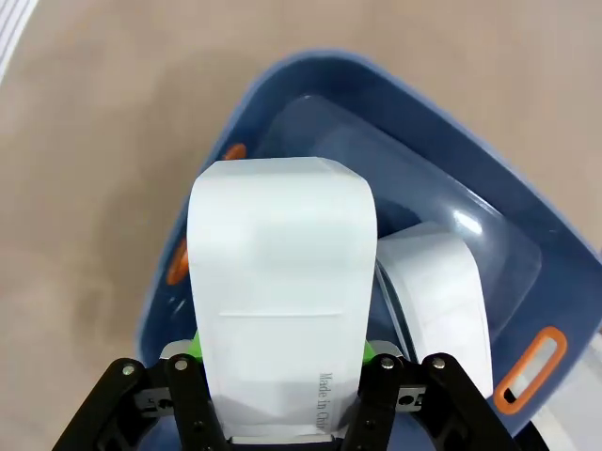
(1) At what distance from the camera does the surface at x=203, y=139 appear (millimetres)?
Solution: 223 mm
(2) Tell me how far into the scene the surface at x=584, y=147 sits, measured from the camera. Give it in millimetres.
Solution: 234 mm
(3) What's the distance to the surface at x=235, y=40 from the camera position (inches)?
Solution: 8.1 in
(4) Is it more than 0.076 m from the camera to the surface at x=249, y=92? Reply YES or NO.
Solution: YES
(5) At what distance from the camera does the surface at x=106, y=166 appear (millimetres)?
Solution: 223 mm
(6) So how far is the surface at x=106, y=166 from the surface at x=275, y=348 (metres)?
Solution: 0.208 m
